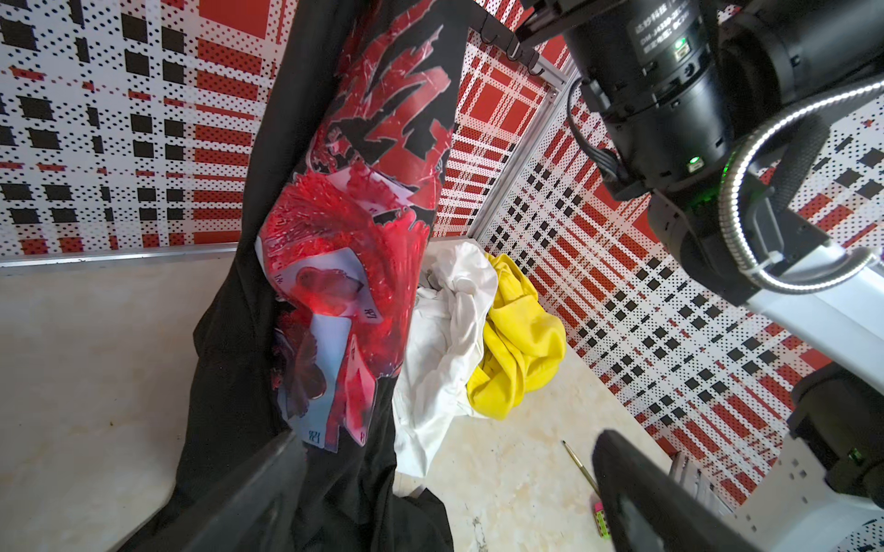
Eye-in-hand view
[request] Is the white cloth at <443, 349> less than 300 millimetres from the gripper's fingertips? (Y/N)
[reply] N
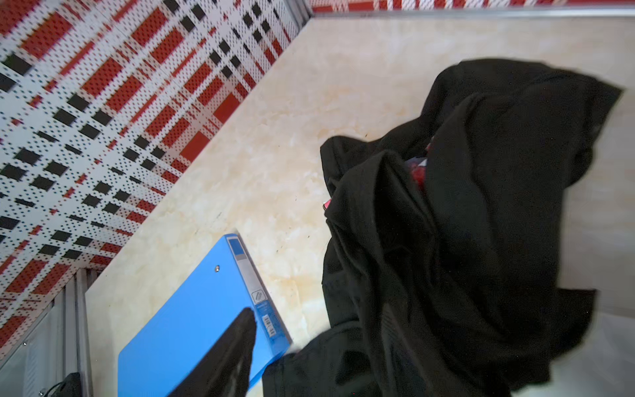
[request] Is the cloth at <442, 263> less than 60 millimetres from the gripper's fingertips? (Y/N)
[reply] N
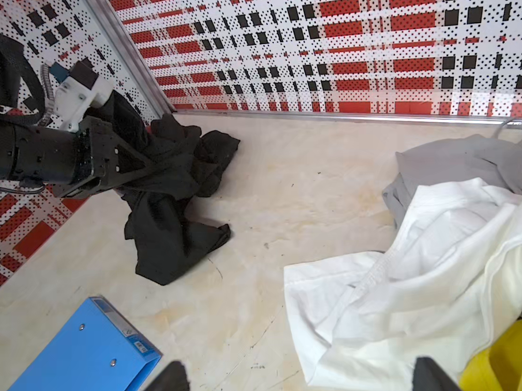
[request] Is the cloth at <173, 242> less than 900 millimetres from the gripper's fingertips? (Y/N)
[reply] Y
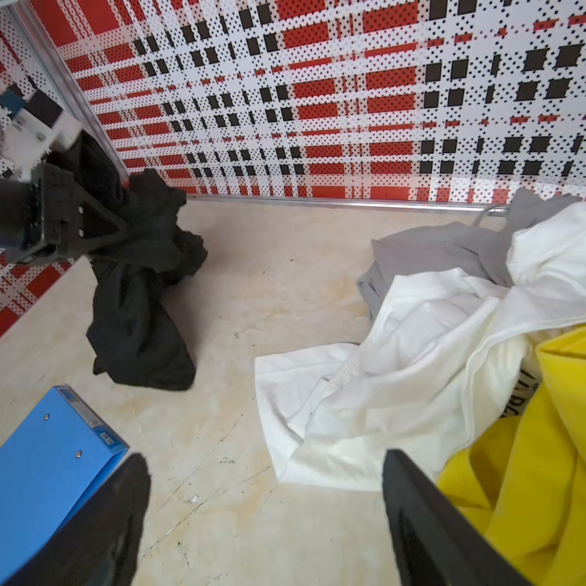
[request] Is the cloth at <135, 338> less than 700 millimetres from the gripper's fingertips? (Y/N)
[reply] Y
